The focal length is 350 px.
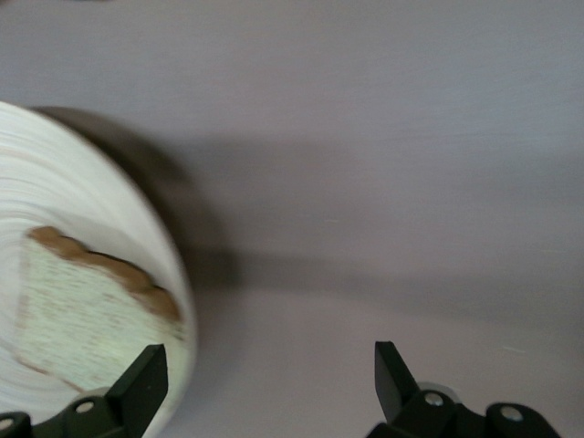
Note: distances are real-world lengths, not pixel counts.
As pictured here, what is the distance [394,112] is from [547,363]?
22.1 cm

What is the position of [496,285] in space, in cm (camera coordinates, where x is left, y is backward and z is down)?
(-14.7, -25.5, 4.7)

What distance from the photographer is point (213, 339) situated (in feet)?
0.975

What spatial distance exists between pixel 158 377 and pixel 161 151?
6.87 inches

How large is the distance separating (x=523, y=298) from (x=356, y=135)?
6.68 inches

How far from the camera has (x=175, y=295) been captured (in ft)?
0.808

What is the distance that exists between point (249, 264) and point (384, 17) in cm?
19.5

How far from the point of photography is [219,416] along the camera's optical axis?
1.034 ft

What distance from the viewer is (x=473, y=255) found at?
0.252 metres

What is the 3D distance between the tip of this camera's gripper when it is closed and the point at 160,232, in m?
0.122

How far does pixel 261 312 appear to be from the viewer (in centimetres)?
28.5

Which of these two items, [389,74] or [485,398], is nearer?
[389,74]

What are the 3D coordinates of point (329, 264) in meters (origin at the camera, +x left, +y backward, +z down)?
(-0.027, -0.267, 0.033)

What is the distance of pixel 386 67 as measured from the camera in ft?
0.754

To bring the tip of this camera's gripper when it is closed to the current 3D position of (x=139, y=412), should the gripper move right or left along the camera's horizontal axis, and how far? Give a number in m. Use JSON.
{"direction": "left", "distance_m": 0.043}

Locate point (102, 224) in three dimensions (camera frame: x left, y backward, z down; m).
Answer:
(0.139, -0.255, 0.003)

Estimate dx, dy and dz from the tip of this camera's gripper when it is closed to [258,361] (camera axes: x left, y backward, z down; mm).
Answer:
(19, -132, 59)

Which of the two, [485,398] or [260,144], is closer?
[260,144]

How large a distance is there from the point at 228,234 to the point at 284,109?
101mm

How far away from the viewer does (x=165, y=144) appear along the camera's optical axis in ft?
0.860

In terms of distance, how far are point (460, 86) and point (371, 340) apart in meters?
0.195

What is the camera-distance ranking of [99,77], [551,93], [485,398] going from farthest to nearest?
[485,398] → [99,77] → [551,93]

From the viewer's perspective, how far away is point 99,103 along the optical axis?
0.261 m

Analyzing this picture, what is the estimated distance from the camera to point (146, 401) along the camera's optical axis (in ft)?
0.421

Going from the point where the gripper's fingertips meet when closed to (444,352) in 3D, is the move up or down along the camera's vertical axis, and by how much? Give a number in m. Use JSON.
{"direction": "down", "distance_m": 0.043}

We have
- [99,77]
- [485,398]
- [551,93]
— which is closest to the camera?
[551,93]

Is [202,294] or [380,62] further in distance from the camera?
[202,294]
